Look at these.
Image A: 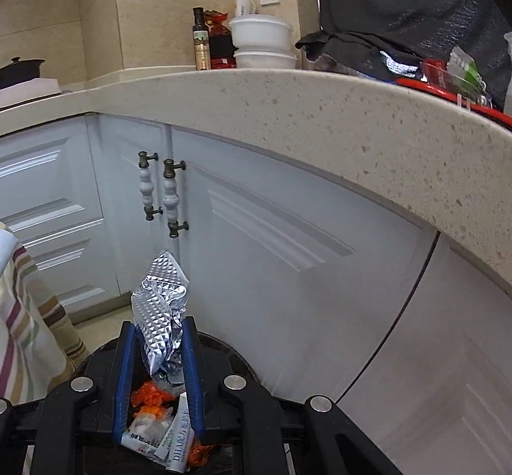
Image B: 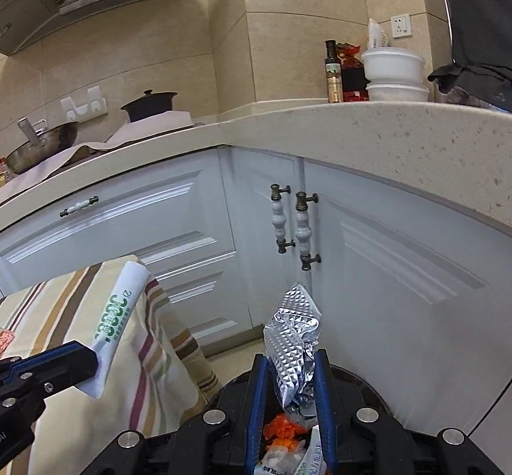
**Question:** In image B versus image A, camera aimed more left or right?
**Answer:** Left

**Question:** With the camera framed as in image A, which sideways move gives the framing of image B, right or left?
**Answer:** Left

